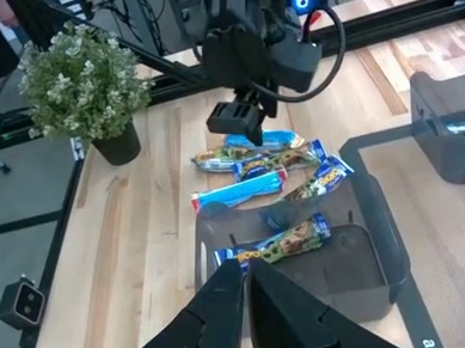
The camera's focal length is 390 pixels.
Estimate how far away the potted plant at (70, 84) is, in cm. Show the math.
True size: about 16.8 cm
Edge pixels: (24, 68), (138, 108)
Size in the image = sqrt((138 - 24)^2 + (108 - 68)^2) = 121 px
Depth = focal length * true size / size in the image = 390 * 16.8 / 121 = 54.1 cm
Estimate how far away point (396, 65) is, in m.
0.636
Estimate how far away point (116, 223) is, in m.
0.582
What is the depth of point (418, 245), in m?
0.426
